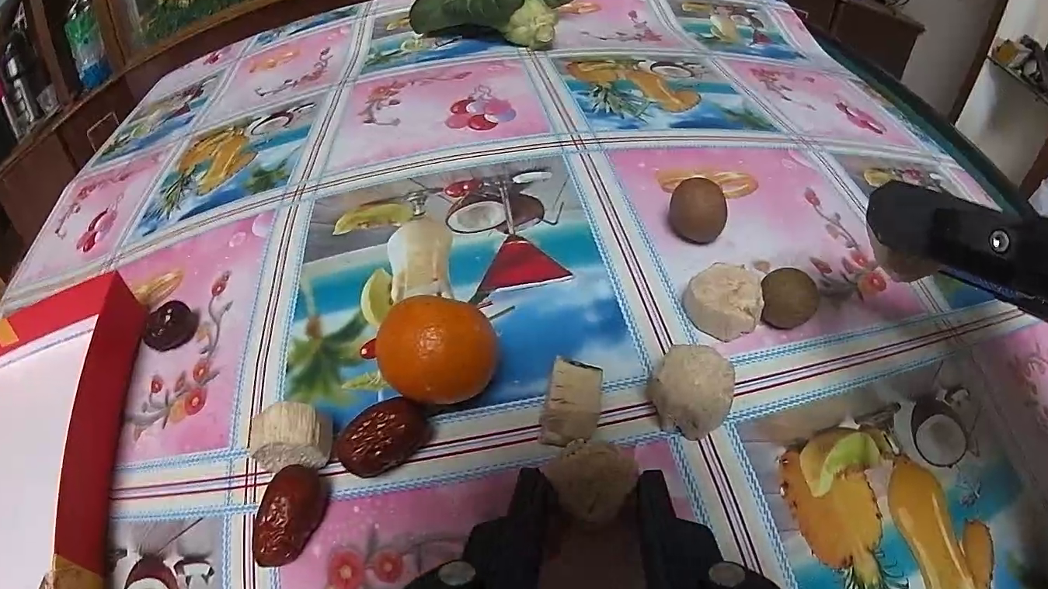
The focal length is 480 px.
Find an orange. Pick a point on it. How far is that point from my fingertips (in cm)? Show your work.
Where the fingertips would meet: at (591, 484), depth ~ 13.1 cm
Orange: at (434, 344), depth ~ 12.1 cm
Forward = object depth - fingertip depth = 12.1 - 13.1 = -1.0 cm
Right of the fingertips ~ -4.1 cm
Down from the fingertips ~ -3.9 cm
Straight-line distance = sqrt(forward**2 + right**2 + down**2) = sqrt((-1.0)**2 + (-4.1)**2 + (-3.9)**2) = 5.7 cm
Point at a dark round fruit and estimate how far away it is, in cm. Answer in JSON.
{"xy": [792, 299], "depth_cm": 15.8}
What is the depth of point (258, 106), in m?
0.263
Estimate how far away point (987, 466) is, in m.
0.140
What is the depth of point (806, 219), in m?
0.210
